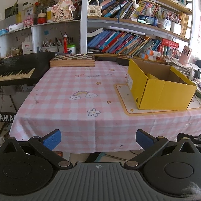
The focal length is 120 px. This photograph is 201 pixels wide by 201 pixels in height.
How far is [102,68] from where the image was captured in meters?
0.673

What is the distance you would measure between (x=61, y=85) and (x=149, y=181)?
0.499m

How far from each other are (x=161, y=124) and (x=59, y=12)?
86.4 cm

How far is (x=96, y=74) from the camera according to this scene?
605 mm

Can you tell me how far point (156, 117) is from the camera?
1.170ft

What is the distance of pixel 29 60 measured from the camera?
2.184 ft

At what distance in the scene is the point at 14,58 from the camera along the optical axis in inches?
27.21

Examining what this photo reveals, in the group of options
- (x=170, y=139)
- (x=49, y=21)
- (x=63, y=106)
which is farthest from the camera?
(x=49, y=21)

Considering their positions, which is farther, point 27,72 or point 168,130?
point 27,72

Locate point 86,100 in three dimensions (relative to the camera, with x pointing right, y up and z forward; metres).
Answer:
(-0.052, -0.001, 0.407)

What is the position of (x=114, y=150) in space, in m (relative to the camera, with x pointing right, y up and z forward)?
(0.057, -0.208, 0.449)

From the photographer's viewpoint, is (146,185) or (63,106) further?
(63,106)

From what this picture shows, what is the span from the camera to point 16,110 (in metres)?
1.085

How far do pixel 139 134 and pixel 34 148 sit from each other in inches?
4.43

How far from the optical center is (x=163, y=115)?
0.368 meters

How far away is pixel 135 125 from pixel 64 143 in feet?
0.857

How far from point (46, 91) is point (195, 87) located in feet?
1.962

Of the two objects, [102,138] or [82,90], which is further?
[82,90]

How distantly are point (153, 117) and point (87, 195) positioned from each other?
37.2 centimetres

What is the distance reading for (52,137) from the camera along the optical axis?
109 mm

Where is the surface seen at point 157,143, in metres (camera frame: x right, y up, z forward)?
(0.047, -0.035, 0.082)

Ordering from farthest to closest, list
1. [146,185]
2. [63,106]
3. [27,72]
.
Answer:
[27,72], [63,106], [146,185]

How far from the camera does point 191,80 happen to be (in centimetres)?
65.4
